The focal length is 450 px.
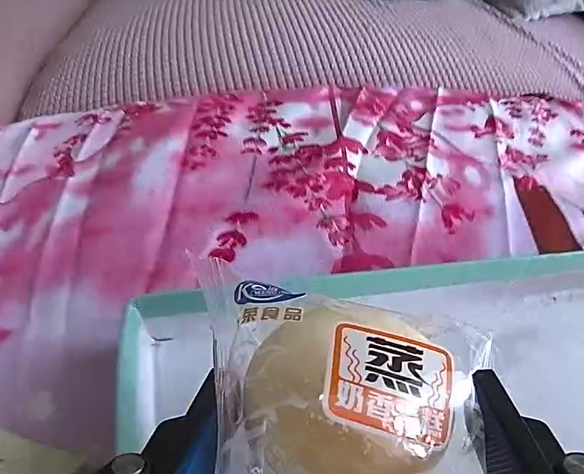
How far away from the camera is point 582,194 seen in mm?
256

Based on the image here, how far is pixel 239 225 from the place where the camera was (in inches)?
8.74

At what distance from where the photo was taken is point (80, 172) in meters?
0.25

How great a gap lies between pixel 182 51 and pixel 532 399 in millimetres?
357

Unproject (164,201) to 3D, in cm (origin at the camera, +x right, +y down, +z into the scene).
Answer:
(-6.7, -1.9, 23.1)

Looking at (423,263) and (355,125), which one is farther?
(355,125)

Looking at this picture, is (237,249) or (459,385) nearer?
(459,385)

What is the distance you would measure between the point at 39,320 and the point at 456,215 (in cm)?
22.1

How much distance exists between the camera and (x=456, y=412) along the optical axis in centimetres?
9.3

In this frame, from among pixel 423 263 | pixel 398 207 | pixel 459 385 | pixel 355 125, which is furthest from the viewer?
pixel 355 125

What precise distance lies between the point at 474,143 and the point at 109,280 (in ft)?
0.78

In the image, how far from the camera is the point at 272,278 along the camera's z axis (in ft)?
0.67

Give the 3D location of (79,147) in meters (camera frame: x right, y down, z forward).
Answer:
(-0.140, -0.059, 0.269)

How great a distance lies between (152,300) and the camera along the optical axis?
16.1 centimetres

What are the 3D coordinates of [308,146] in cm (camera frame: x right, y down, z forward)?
(0.9, -5.5, 26.7)

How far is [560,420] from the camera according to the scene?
6.11 inches

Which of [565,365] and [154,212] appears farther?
[154,212]

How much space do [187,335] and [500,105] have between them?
0.968 ft

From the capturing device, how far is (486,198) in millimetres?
246

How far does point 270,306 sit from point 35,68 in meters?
0.48

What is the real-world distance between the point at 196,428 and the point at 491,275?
0.483ft

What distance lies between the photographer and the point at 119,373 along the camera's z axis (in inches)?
5.55

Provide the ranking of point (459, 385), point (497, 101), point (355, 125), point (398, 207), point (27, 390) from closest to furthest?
point (459, 385)
point (27, 390)
point (398, 207)
point (355, 125)
point (497, 101)
